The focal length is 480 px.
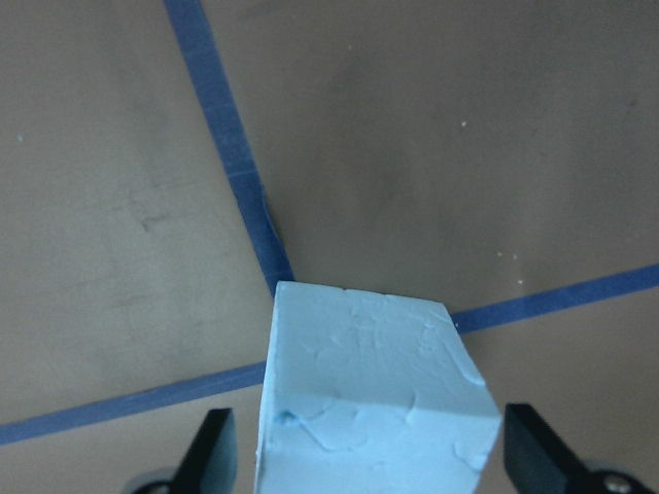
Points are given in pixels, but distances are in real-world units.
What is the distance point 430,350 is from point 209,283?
8.0 cm

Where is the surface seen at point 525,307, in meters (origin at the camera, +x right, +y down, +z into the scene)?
(0.072, 0.024, 0.180)

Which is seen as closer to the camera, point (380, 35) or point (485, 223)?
point (380, 35)

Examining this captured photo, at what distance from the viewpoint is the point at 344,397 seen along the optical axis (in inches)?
4.57

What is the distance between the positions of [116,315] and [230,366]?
46mm

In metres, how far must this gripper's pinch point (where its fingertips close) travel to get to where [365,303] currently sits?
0.040

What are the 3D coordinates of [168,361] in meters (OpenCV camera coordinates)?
(-0.064, 0.045, 0.182)

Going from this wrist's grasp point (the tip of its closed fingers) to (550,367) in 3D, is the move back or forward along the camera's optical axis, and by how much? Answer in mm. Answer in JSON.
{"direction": "forward", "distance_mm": 33}

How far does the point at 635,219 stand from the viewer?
16.7cm

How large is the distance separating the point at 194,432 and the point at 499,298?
134mm

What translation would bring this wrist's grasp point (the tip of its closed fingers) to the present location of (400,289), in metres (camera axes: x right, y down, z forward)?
(0.013, -0.043, 0.015)

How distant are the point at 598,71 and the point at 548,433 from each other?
108mm

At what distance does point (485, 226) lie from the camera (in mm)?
165

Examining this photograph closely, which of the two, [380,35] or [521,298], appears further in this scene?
[521,298]

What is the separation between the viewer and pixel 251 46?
0.454 ft

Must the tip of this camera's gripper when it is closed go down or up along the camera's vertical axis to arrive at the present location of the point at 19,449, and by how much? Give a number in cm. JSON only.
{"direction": "down", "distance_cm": 2.5}

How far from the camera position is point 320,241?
0.164m

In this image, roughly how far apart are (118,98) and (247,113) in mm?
38

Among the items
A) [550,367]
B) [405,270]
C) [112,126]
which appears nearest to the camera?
[112,126]

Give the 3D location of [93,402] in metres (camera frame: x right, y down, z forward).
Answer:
(-0.096, 0.063, 0.188)

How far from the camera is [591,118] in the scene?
15.2cm

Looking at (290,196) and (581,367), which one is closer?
(290,196)

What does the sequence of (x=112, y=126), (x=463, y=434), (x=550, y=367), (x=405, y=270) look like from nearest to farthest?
(x=463, y=434), (x=112, y=126), (x=405, y=270), (x=550, y=367)

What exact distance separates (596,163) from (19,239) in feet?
0.638

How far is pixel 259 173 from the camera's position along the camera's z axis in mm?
154

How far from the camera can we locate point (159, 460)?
0.202 meters

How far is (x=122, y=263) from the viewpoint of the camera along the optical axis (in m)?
0.164
